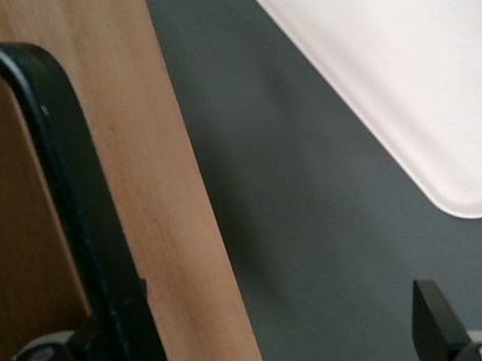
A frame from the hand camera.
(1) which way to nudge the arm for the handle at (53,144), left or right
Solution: left
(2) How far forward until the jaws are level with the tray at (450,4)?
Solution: Close to 183mm.
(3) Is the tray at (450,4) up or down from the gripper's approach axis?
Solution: You'd move up.
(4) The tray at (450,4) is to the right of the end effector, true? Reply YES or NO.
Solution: YES
